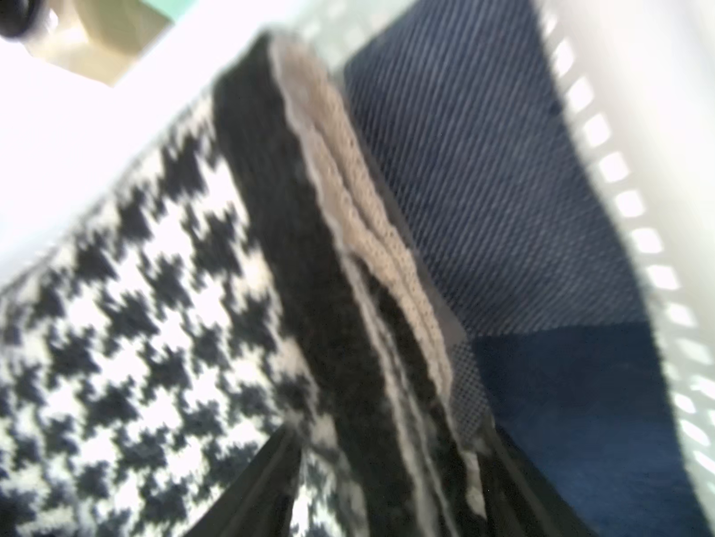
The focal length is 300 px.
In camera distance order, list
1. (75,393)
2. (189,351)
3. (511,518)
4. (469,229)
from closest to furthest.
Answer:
1. (511,518)
2. (469,229)
3. (189,351)
4. (75,393)

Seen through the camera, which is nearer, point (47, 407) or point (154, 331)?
point (154, 331)

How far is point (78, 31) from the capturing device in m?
0.15

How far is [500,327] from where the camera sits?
10.1 cm

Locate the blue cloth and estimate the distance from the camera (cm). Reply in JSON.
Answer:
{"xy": [490, 186], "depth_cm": 8.3}

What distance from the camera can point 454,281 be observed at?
0.10m

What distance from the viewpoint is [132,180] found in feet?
0.34

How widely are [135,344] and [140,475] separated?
5.5cm

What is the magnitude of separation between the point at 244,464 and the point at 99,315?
74mm

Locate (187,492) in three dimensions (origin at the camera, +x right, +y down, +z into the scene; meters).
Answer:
(-0.066, 0.082, 0.125)

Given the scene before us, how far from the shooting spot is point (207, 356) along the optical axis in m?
0.11

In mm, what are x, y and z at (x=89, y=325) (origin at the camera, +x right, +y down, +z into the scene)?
(-101, 20, 125)

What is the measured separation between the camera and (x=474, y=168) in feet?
0.27

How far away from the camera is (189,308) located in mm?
106

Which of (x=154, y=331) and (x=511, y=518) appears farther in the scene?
(x=154, y=331)

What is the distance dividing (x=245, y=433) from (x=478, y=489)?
0.259 ft

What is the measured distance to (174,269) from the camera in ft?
0.34
